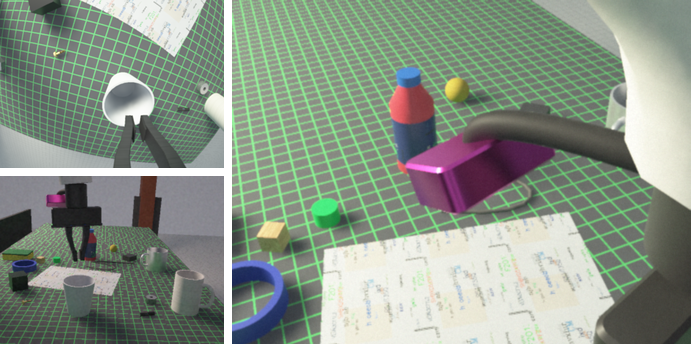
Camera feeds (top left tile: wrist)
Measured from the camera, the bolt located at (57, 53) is 256 mm away.
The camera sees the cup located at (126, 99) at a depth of 292 mm.
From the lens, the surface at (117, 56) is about 273 mm away.
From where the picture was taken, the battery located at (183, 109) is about 317 mm away.
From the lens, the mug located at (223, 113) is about 248 mm away.
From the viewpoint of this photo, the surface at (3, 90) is 284 mm away.
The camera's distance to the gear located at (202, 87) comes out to 286 mm.
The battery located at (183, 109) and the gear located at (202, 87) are 82 mm apart.
